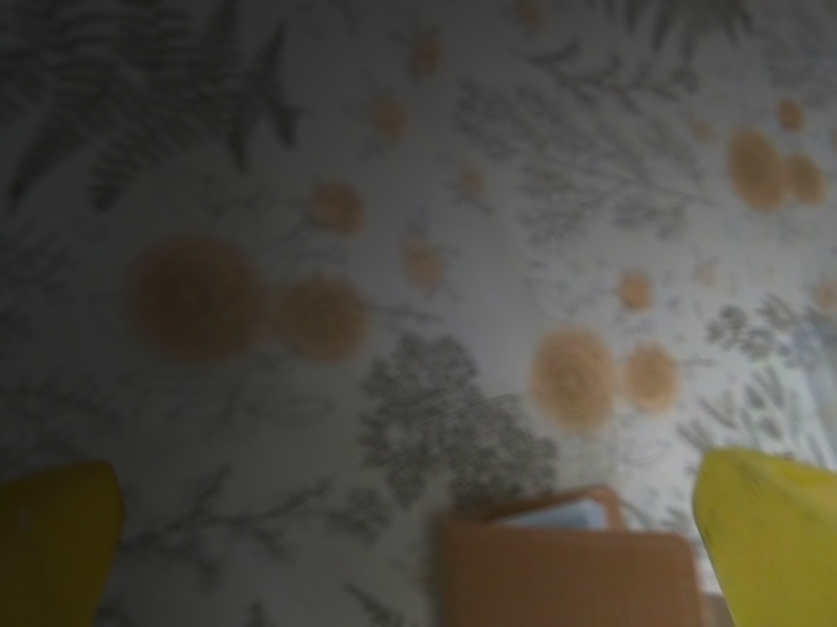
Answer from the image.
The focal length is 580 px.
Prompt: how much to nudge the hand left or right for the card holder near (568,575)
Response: right by 4.7 centimeters

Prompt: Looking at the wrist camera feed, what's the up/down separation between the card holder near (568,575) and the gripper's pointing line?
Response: down by 7.7 centimeters

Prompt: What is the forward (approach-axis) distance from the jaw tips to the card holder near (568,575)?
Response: around 4.0 centimeters

